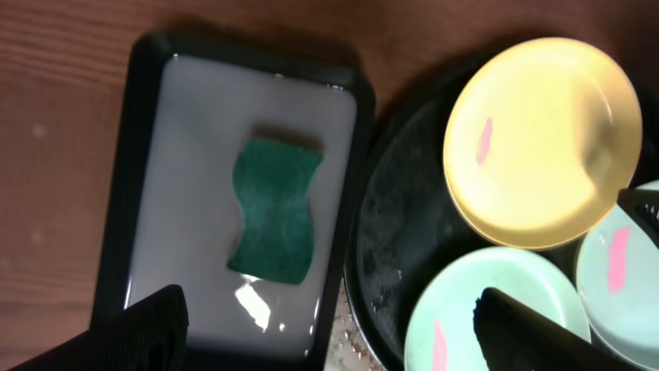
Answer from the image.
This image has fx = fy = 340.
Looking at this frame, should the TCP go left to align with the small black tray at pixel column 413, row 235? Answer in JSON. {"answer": false}
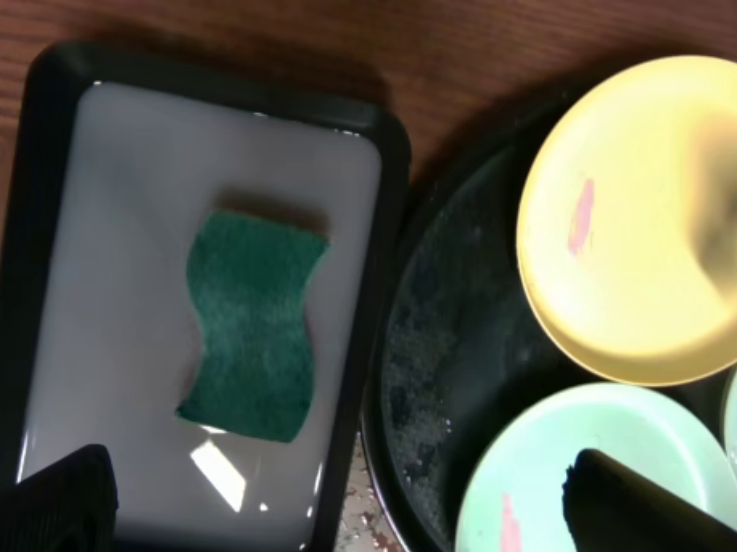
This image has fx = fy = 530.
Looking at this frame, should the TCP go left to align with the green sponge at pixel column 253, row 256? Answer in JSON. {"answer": true}
